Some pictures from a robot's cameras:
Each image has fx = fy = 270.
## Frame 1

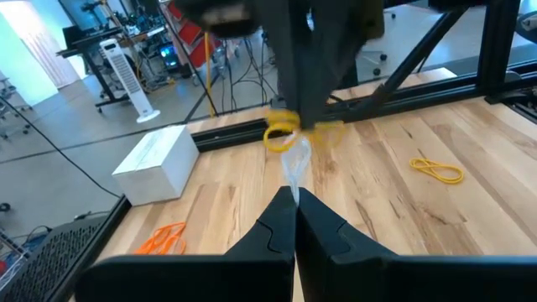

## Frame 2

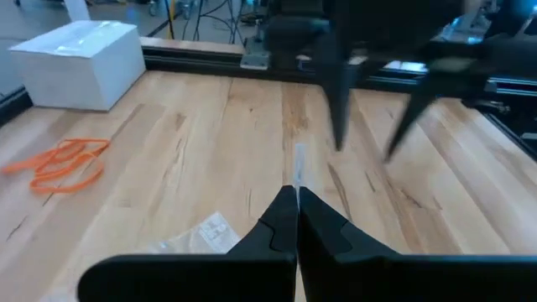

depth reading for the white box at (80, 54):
13 inches.
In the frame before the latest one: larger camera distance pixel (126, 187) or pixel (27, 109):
Pixel (27, 109).
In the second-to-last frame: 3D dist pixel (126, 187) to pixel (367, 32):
19 inches.
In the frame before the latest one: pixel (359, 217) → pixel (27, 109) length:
222 inches.
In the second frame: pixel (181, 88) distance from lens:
18 inches.
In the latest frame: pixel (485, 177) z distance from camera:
14 inches.
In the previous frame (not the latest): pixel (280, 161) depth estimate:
21 inches.
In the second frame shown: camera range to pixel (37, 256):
9 inches.
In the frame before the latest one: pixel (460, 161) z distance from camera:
16 inches.
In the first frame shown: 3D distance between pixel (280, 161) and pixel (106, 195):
79 inches.
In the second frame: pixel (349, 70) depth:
9 inches.
